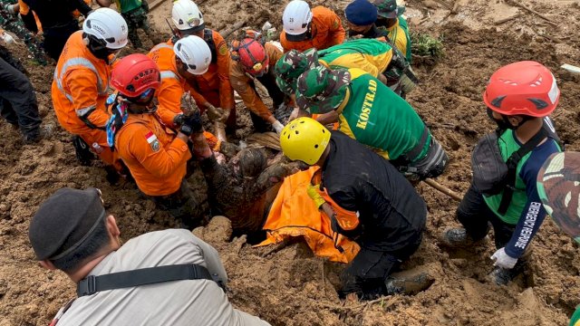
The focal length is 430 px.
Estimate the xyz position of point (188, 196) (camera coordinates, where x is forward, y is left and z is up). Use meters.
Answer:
(4.26, 1.00, -0.34)

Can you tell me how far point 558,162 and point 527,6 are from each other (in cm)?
713

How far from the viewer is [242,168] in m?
4.00

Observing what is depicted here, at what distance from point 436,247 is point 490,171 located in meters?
1.24

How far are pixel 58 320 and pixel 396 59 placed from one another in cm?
381

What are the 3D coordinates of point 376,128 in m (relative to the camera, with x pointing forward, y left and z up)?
(3.69, -0.74, 0.30)

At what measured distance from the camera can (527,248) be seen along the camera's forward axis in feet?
11.3

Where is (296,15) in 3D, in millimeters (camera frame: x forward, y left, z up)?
(5121, -81, 1757)

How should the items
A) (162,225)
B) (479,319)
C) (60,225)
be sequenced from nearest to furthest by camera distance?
1. (60,225)
2. (479,319)
3. (162,225)

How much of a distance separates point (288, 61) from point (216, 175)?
1.28 m

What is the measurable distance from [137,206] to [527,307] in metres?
3.74

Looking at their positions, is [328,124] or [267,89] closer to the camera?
[328,124]

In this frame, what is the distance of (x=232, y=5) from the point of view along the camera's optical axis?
8344 millimetres

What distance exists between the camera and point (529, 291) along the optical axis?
323 centimetres

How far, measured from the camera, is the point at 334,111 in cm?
373

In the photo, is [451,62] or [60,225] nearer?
[60,225]

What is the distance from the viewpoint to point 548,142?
283cm

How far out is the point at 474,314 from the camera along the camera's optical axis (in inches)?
119

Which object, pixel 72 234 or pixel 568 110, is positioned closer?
pixel 72 234

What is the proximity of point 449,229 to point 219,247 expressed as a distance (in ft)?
7.08

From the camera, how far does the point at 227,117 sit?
525cm

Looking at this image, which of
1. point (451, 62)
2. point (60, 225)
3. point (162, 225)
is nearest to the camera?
point (60, 225)

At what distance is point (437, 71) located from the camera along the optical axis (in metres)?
6.64
